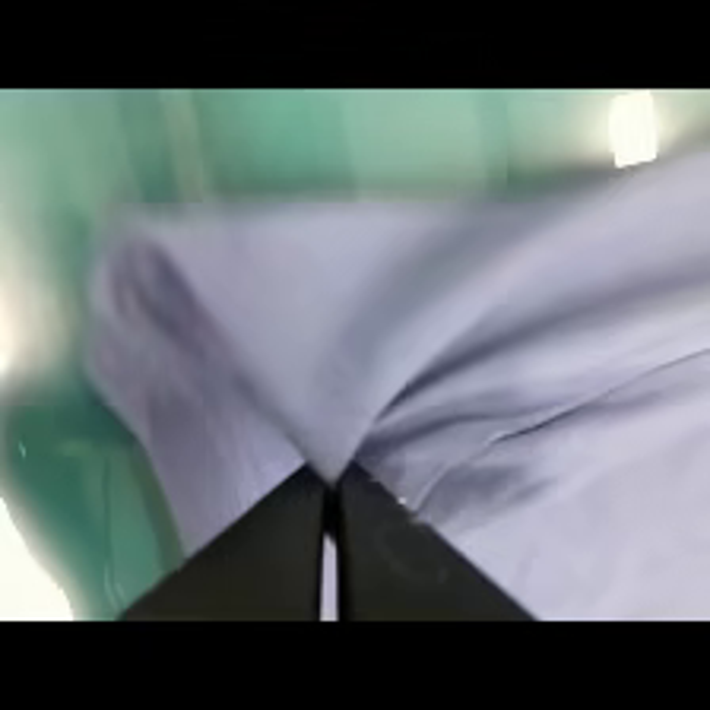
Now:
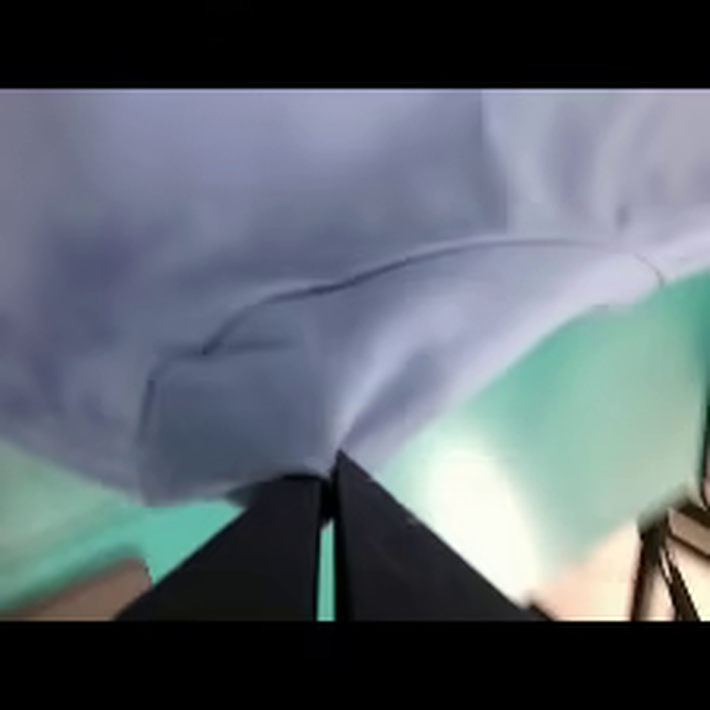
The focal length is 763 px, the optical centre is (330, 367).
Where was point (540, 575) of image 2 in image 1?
out of view
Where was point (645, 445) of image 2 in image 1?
out of view
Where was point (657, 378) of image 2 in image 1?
out of view
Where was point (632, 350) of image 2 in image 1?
out of view
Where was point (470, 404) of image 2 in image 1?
out of view
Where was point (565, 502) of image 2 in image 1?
out of view
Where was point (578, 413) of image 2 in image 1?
out of view
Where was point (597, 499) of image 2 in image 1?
out of view
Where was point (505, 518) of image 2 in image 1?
out of view
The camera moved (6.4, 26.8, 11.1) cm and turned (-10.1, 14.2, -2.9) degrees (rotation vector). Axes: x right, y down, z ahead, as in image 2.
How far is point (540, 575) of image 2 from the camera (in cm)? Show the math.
Same point in image 1: out of view, so can't triangulate
Depth by eye ≈ 49.4 cm
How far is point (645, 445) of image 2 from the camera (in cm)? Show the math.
Same point in image 1: out of view, so can't triangulate
Depth by eye ≈ 52.1 cm
